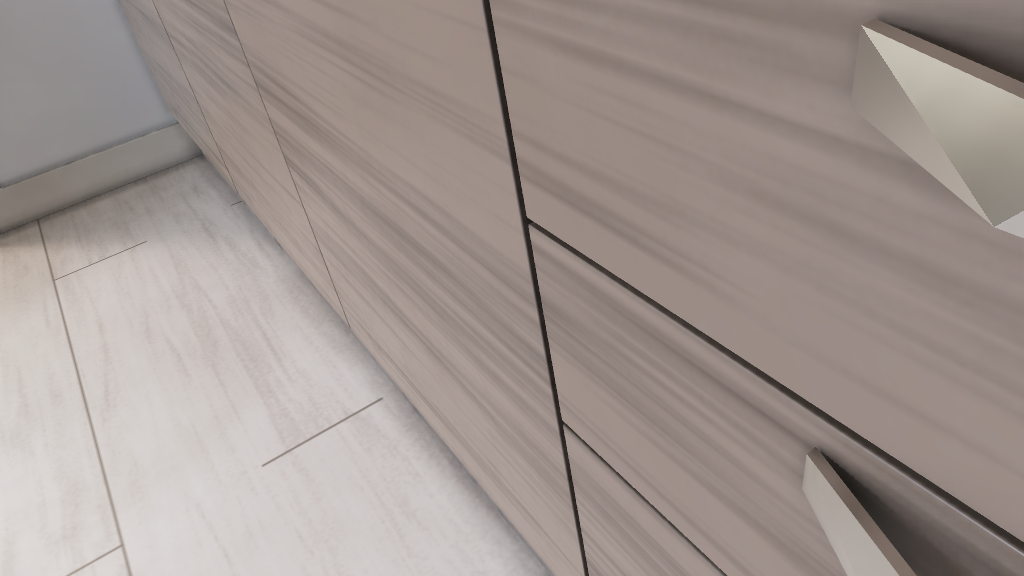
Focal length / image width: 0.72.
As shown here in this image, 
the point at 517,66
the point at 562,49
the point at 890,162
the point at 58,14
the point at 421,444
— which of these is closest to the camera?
the point at 890,162

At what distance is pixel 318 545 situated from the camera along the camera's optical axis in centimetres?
92.7

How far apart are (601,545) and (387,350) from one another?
423mm

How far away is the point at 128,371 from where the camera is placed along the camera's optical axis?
126.6 centimetres

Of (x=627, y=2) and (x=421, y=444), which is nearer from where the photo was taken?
(x=627, y=2)

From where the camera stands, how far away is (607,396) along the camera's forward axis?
0.413m

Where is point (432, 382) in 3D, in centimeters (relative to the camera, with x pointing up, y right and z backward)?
(-9.7, -8.2, -76.4)

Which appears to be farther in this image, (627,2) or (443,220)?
(443,220)

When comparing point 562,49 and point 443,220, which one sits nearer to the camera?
point 562,49

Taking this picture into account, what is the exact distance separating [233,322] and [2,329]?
19.50 inches

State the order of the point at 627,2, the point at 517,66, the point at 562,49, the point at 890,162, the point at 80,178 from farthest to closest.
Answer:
1. the point at 80,178
2. the point at 517,66
3. the point at 562,49
4. the point at 627,2
5. the point at 890,162

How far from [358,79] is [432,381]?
1.121 feet

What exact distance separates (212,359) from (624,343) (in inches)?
41.55

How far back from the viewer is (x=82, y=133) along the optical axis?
5.824ft

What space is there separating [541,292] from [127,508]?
867 mm

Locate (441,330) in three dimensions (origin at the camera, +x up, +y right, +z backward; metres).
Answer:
(-0.037, -0.061, -0.643)

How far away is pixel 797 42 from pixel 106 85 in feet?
6.287

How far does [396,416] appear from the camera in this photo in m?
1.081

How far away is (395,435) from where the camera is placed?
41.43 inches

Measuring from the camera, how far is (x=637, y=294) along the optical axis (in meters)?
0.337

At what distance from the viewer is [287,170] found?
2.958 ft

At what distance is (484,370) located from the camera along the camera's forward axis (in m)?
0.589

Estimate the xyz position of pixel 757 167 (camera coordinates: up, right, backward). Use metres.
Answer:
(0.038, 0.078, -0.236)
